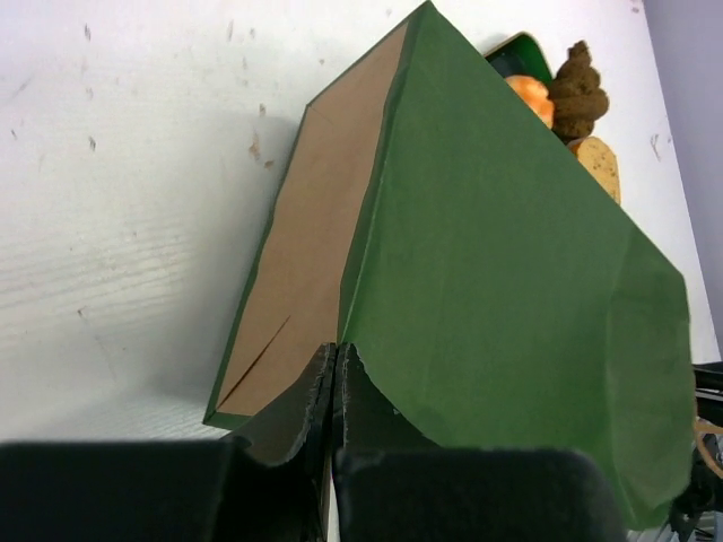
**What's nearer the camera in this picture, pixel 31,413 or pixel 674,381?**
Pixel 31,413

**Estimate depth: pixel 77,420.**
Around 214 mm

**Tell me how far into the scene pixel 336,114 sits, measured from the camera.**
Around 246 mm

**Let me know the depth of pixel 85,148.**
Around 229 mm

**Please report the distance between the lens and pixel 77,19.**
Around 234 mm

**Depth reading at pixel 377,303?**
Around 176 mm

